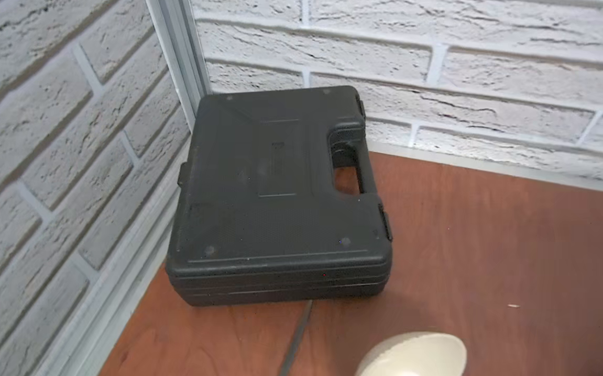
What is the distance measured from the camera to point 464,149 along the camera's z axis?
0.449 meters

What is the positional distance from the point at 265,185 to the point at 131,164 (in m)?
0.195

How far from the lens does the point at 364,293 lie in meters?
0.305

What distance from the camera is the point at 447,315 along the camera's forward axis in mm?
306

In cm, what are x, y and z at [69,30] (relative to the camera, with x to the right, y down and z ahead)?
(-20.1, -12.6, 32.9)

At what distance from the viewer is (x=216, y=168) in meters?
0.345

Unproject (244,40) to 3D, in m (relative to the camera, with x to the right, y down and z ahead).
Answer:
(-0.069, -0.165, 0.453)

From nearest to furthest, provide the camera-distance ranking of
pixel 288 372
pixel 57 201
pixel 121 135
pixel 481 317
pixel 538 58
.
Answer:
pixel 288 372
pixel 481 317
pixel 57 201
pixel 538 58
pixel 121 135

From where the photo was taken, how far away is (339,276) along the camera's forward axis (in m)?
0.284

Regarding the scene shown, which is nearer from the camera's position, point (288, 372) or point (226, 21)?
point (288, 372)

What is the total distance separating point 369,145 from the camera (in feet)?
1.568

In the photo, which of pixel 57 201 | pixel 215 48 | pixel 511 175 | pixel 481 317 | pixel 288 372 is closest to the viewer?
pixel 288 372

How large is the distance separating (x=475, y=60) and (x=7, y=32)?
41.2 cm

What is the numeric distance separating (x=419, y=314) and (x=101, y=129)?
0.358 meters

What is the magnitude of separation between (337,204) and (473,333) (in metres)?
0.160

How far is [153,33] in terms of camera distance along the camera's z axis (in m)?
0.435

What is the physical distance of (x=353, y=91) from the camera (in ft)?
1.368

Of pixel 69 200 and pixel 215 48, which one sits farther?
pixel 215 48

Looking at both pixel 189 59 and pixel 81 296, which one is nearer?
pixel 81 296

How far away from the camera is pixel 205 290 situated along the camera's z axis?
290mm

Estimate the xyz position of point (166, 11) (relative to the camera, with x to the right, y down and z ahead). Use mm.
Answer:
(-151, -183, 426)

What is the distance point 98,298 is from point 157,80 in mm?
249

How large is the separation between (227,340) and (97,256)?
19.0 cm
